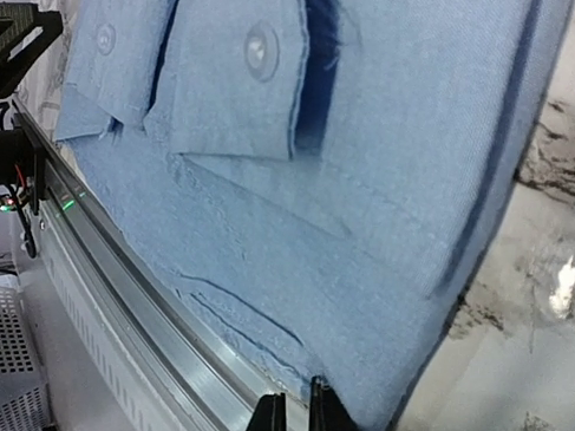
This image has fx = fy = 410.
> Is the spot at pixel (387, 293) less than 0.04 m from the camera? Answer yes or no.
no
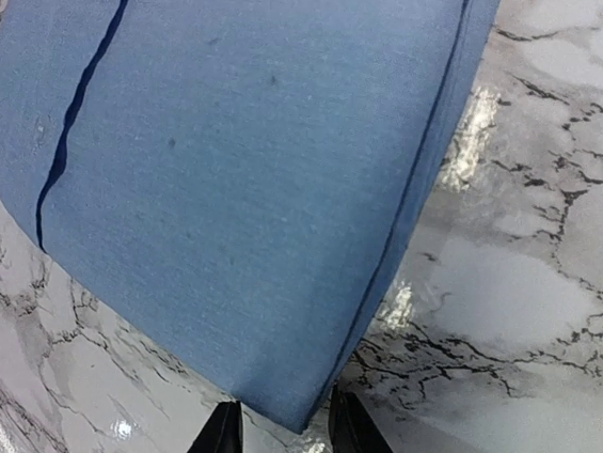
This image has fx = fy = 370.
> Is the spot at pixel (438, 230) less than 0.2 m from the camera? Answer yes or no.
yes
